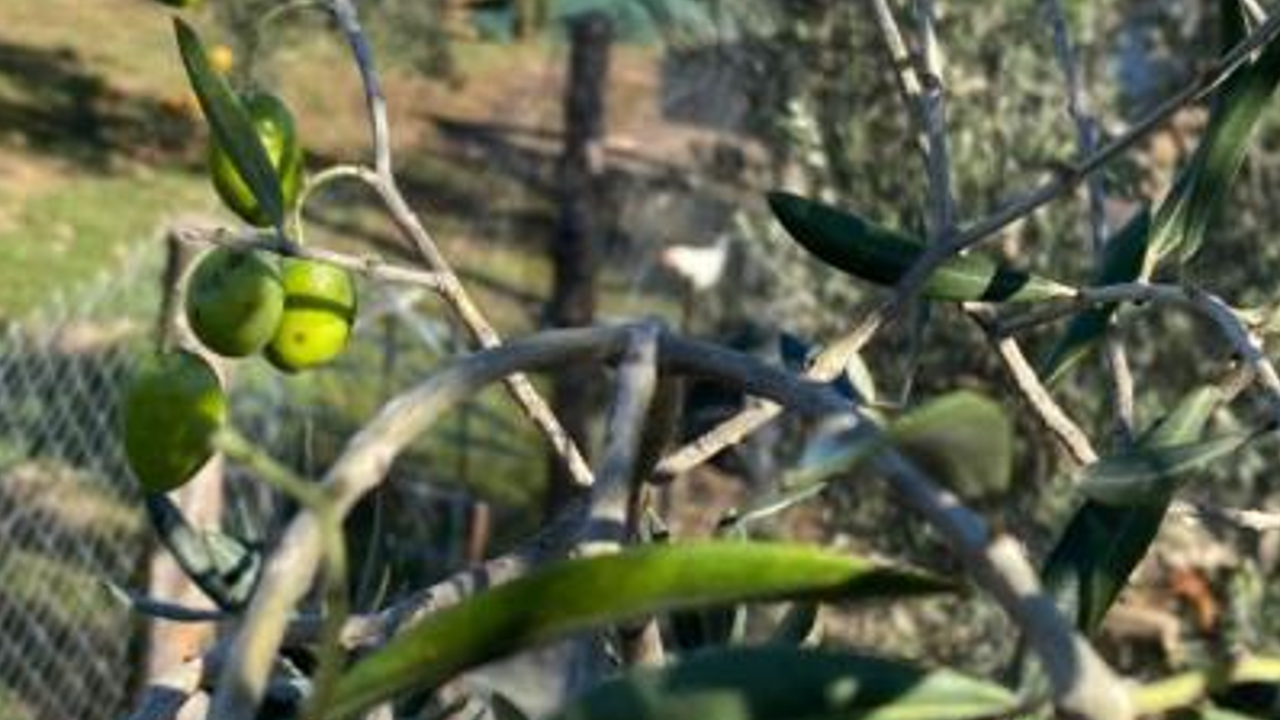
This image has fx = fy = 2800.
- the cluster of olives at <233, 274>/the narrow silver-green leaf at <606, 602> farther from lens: the cluster of olives
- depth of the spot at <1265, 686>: 30 centimeters
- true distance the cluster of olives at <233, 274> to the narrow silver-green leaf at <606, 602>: 10 centimeters
